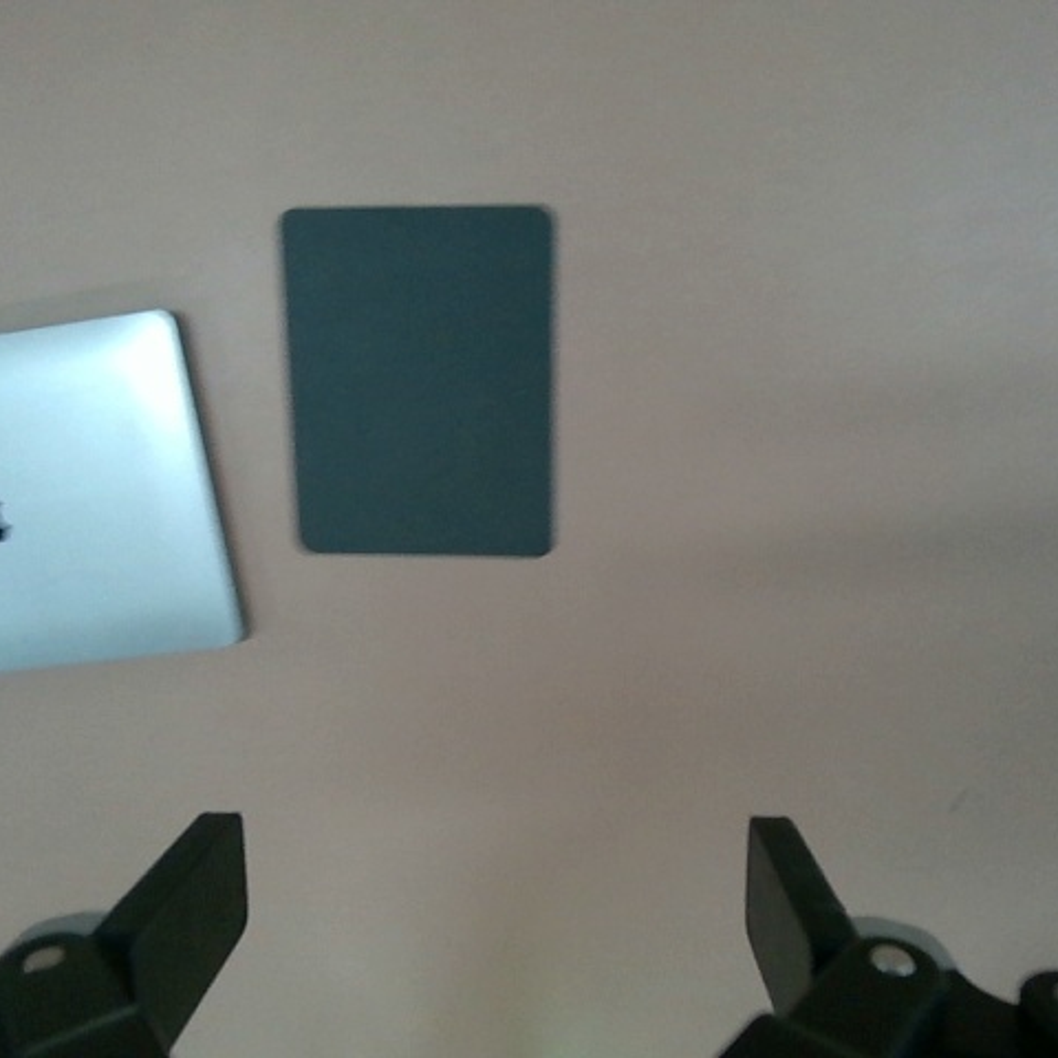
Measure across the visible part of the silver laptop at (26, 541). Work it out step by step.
Actual span ≈ 21.5 cm
Endpoints: (2, 335), (41, 665)
Apparent span = sqrt((41 - 2)^2 + (665 - 335)^2) = 332 px
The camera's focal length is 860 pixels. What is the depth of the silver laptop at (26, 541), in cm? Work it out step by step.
Distance = focal length * actual span / apparent span = 860 * 21.5 / 332 = 55.7 cm
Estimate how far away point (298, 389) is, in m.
0.521
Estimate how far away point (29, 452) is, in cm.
53.2
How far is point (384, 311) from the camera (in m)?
0.507
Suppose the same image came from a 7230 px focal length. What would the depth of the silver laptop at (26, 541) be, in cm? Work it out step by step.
Distance = focal length * actual span / apparent span = 7230 * 21.5 / 332 = 468.2 cm
